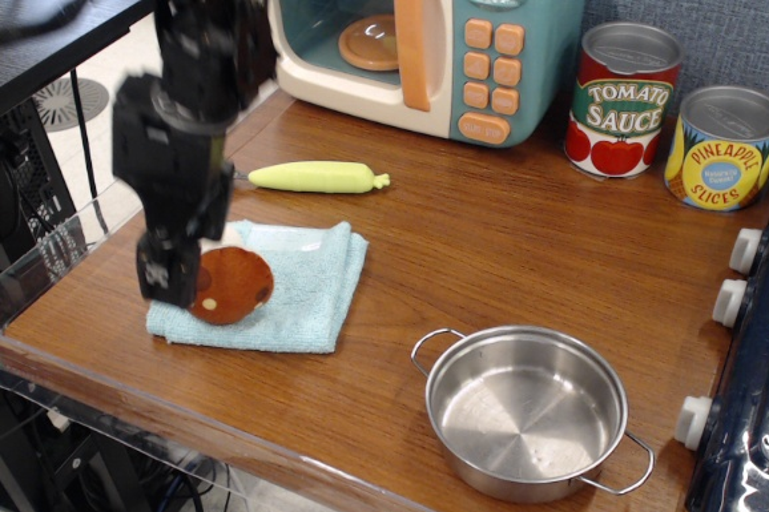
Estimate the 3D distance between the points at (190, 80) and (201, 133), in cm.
2.4
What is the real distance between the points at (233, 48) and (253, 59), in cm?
1.8
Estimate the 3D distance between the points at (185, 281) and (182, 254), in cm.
1.8
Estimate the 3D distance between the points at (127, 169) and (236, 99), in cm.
6.9
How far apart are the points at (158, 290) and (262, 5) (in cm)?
16.2
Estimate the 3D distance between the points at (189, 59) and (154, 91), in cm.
3.6
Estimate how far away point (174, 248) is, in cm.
39.2
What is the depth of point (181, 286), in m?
0.41
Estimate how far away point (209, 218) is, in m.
0.47
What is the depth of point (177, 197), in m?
0.40
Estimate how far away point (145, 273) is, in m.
0.41
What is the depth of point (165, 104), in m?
0.37
